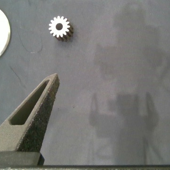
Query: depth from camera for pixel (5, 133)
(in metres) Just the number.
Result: 0.08
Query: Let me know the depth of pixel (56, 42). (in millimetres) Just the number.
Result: 329
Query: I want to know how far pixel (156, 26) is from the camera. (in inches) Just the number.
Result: 11
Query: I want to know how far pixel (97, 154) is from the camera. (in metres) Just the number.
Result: 0.30
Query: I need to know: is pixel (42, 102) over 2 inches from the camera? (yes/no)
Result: yes
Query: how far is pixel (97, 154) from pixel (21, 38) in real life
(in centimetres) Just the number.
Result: 29
